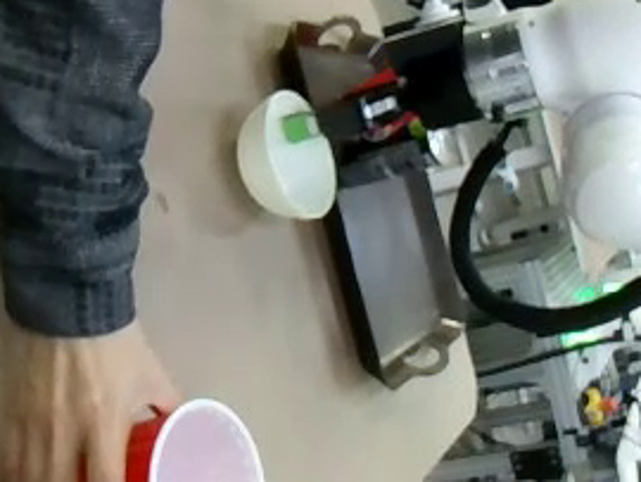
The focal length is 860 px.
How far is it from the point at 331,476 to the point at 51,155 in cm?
48.4

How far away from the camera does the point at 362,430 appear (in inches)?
33.14

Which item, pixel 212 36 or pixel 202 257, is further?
pixel 212 36

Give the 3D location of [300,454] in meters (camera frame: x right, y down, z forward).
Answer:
(-0.017, 0.185, 0.730)

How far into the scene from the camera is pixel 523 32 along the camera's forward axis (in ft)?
2.173

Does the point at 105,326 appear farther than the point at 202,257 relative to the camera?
No

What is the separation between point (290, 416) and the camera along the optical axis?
729mm

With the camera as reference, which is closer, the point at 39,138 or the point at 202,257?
the point at 39,138

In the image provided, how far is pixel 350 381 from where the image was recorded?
2.771 ft

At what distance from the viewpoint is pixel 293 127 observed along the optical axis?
2.444 feet

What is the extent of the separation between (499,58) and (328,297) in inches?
11.79

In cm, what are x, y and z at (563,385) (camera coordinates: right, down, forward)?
(70.0, 41.8, 239.3)

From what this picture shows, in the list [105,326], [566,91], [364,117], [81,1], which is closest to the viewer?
[81,1]

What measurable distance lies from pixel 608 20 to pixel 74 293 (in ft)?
1.510

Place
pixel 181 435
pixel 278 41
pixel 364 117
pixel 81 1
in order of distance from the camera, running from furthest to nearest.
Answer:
pixel 278 41 > pixel 364 117 > pixel 181 435 > pixel 81 1

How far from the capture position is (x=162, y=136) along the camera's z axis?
0.654 m

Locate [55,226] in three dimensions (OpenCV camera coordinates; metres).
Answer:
(-0.125, -0.006, 0.396)

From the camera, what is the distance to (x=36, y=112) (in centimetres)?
38.0

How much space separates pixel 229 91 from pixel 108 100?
36.1 centimetres

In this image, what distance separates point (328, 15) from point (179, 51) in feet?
1.150

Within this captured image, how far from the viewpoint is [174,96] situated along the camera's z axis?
0.679 m

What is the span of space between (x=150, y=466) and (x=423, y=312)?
0.669 meters

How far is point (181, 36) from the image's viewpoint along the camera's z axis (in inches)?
27.87
